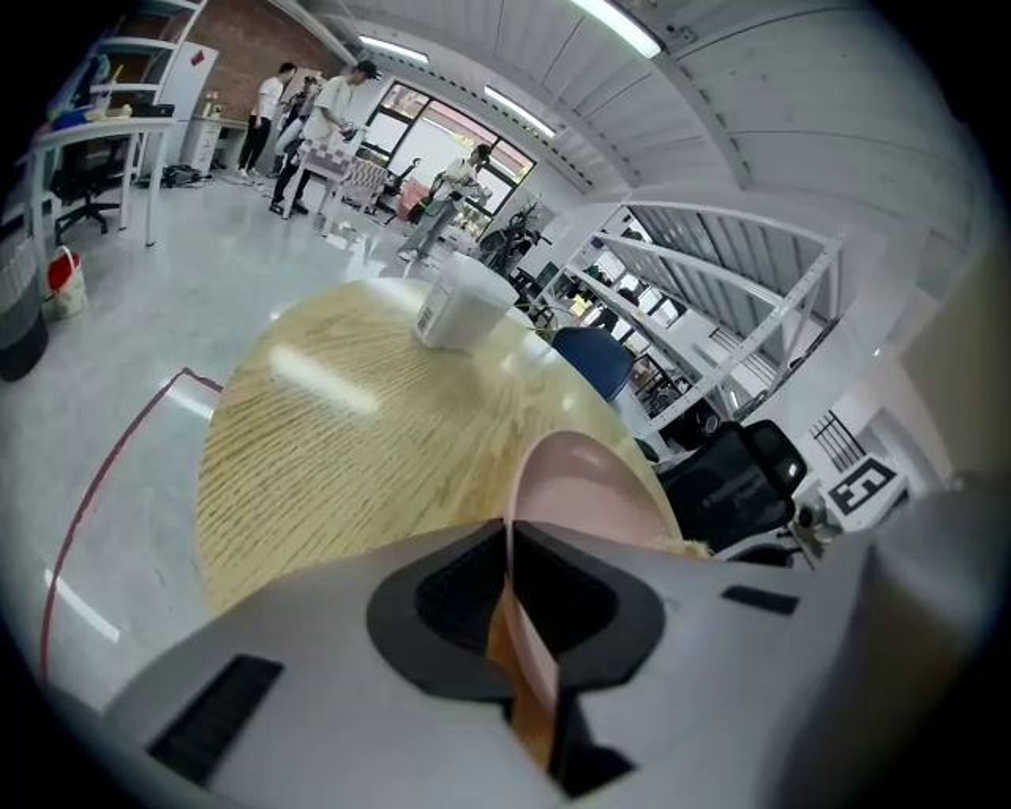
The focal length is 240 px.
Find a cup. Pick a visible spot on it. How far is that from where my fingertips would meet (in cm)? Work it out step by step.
Where the fingertips would meet: pixel (520, 512), depth: about 11.0 cm
Cup: pixel (462, 302), depth: about 18.6 cm
Forward = object depth - fingertip depth = 18.6 - 11.0 = 7.6 cm
Right of the fingertips: about -4.2 cm
Down from the fingertips: about -13.6 cm
Total distance = sqrt(forward^2 + right^2 + down^2) = sqrt(7.6^2 + (-4.2)^2 + (-13.6)^2) = 16.1 cm
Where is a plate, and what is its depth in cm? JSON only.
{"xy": [594, 484], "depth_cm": 20.7}
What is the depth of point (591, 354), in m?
1.126
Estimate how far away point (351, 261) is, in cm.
179.6
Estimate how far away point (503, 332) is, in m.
0.373
